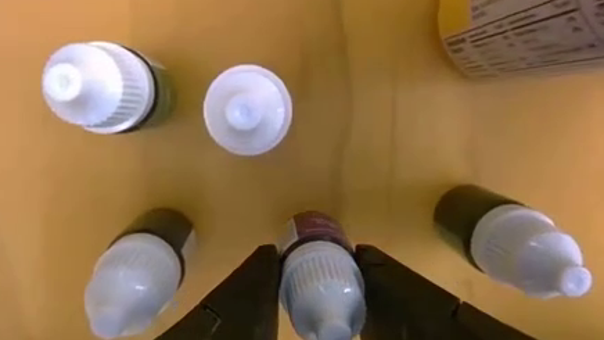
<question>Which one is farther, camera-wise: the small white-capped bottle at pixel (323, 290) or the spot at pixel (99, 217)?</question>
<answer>spot at pixel (99, 217)</answer>
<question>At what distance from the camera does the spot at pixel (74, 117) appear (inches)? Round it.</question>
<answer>3</answer>
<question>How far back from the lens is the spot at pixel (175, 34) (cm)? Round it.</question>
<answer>12</answer>
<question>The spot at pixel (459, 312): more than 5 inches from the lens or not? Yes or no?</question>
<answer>no</answer>
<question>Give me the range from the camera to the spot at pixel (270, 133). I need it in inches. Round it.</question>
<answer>3</answer>
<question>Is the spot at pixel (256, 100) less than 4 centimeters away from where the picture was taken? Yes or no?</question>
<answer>no</answer>
